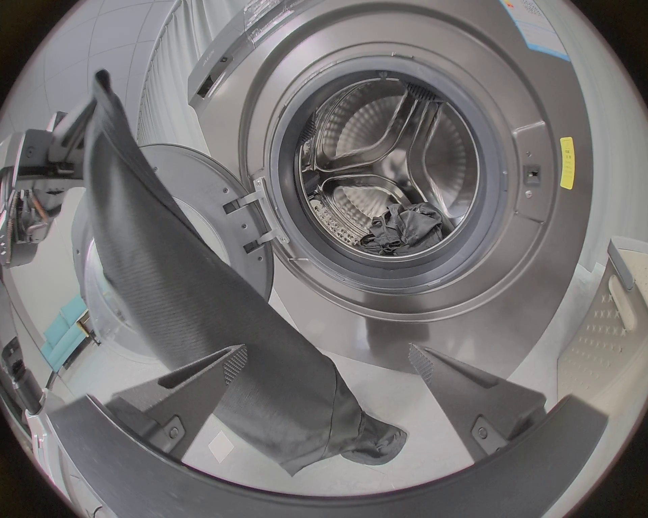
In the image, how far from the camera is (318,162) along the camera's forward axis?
52.4 cm

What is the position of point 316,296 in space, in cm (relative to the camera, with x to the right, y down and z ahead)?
(-1.9, 8.3, 38.0)

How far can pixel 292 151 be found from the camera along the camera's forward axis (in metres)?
0.26

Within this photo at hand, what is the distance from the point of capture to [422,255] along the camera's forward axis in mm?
290

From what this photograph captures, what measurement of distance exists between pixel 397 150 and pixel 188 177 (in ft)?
1.51

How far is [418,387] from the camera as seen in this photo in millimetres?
355

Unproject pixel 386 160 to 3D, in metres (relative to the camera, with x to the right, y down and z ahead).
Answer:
(0.162, -0.262, 0.416)

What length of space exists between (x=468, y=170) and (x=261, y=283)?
556 mm

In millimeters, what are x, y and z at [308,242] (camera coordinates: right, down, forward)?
(-30, -28, 317)

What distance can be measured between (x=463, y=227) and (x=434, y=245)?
0.212 ft

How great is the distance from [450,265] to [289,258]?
0.29m

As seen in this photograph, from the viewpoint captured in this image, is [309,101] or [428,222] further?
[428,222]

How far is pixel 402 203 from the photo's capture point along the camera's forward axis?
1.478 feet

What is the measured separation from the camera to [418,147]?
358 mm

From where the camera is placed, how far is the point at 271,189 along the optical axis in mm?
293

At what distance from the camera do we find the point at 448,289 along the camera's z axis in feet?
0.73

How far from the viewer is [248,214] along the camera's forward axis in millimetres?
283

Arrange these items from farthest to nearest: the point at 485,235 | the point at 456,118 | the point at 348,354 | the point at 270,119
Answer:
1. the point at 348,354
2. the point at 456,118
3. the point at 270,119
4. the point at 485,235

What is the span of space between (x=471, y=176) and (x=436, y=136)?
136 mm

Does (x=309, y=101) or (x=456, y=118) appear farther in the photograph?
(x=456, y=118)

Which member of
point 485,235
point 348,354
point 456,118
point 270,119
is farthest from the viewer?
point 348,354

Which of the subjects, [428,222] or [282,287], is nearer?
[428,222]

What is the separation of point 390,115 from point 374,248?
349 millimetres
